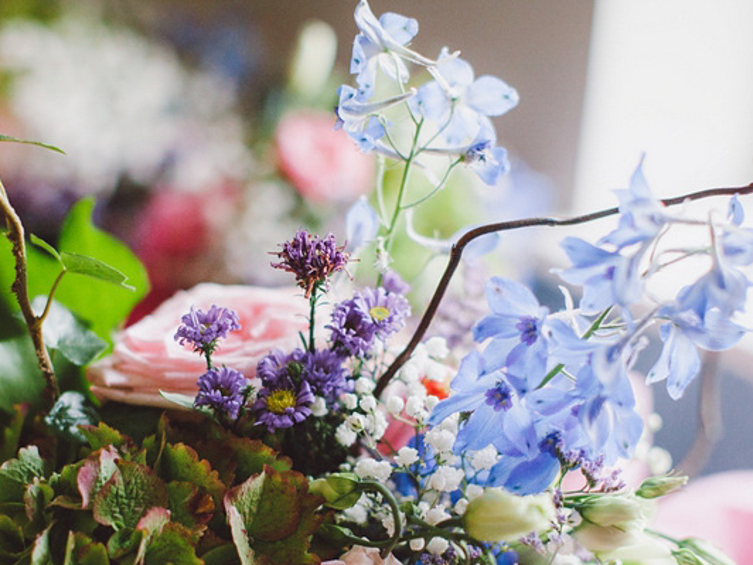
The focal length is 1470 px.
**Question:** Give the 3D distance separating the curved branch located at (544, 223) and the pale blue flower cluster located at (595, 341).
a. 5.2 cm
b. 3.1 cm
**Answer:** a

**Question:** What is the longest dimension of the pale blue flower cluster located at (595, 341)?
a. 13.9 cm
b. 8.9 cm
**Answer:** a

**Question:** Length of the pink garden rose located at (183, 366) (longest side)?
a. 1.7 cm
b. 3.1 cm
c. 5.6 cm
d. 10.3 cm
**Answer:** d

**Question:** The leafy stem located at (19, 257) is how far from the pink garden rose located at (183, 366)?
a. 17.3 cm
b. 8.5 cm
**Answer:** b

